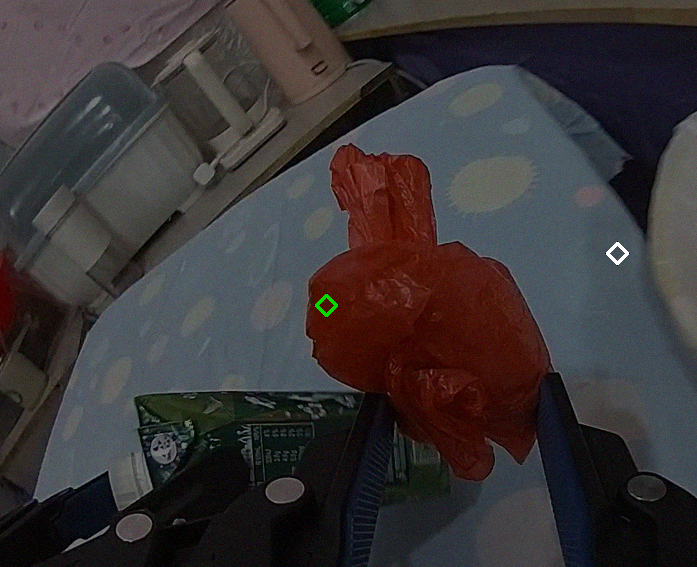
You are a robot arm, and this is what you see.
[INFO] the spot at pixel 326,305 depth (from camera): 11.1 cm
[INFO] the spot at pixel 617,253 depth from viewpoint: 24.3 cm
